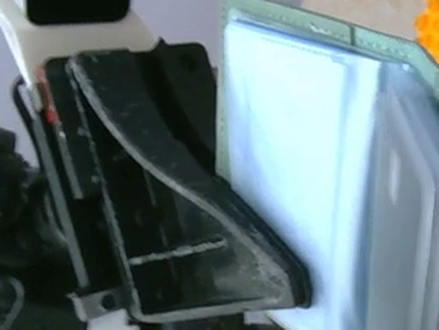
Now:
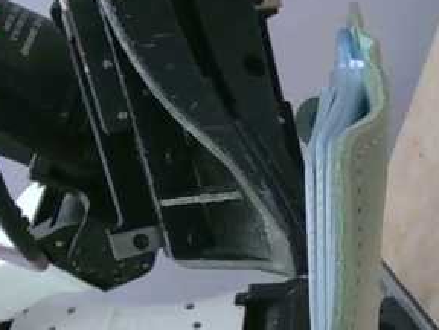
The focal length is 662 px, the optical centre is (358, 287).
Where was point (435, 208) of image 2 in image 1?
hidden
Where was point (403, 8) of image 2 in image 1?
out of view
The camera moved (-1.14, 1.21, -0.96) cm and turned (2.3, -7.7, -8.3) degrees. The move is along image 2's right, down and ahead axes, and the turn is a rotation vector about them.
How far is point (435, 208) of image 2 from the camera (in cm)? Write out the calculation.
Match in image 1: hidden, so can't triangulate
Depth ≈ 61.5 cm
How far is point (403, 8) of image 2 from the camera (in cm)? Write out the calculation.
Match in image 1: out of view, so can't triangulate
Depth ≈ 74.5 cm
